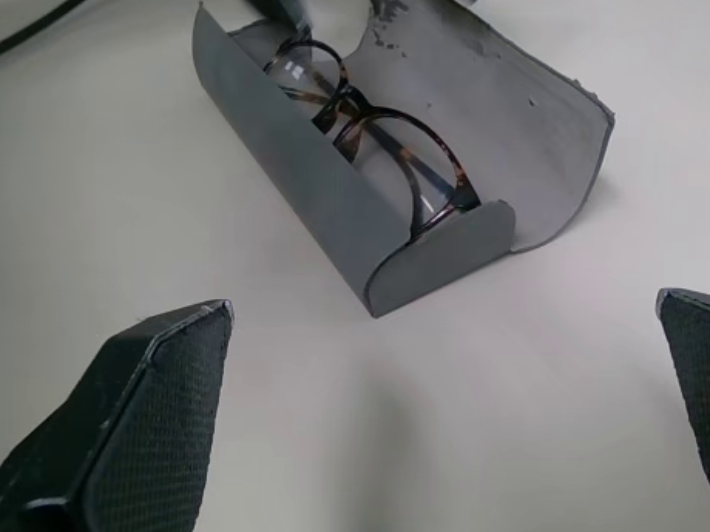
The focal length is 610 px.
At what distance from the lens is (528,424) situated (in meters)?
0.168

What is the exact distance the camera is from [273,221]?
0.233m

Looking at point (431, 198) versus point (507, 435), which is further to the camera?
point (431, 198)

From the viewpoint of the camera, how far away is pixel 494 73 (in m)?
0.234

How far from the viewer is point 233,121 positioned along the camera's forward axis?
0.832ft

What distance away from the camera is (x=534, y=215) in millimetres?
231

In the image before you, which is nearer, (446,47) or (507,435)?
(507,435)

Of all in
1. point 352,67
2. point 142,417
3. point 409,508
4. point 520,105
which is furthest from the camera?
point 352,67

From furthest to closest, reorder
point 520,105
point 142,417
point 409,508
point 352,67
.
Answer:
point 352,67, point 520,105, point 409,508, point 142,417

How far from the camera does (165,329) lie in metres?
0.079

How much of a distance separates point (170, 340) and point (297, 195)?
144mm

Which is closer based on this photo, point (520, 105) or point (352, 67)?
point (520, 105)

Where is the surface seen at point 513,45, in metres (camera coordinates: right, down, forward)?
(0.057, -0.080, 0.219)

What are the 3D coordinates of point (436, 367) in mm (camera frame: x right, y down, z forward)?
(25, 31, 185)

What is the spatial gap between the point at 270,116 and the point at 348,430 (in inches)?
4.81

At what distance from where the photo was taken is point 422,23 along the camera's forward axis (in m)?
0.262

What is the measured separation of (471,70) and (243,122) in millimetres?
94

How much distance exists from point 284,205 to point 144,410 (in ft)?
0.576

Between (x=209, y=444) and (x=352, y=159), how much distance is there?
0.174 meters

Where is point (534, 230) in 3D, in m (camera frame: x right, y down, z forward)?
(0.068, -0.013, 0.227)

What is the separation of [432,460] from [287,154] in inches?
4.66

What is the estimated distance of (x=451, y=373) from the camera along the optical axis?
183mm

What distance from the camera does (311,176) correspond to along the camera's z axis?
21.0 cm
